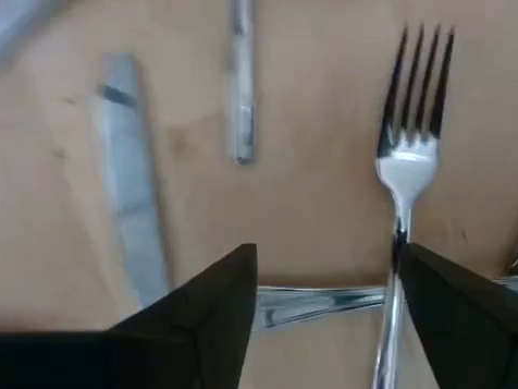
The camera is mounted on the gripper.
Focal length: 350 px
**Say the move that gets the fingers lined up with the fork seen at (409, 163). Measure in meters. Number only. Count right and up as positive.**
[+0.028, +0.025]

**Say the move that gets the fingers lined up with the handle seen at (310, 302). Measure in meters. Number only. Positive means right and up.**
[-0.005, -0.026]

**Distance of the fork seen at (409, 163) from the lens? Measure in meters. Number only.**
0.121

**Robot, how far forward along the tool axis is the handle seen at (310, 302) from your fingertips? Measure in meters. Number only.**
0.013

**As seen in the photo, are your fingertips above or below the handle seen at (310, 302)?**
above

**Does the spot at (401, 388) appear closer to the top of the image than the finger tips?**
no

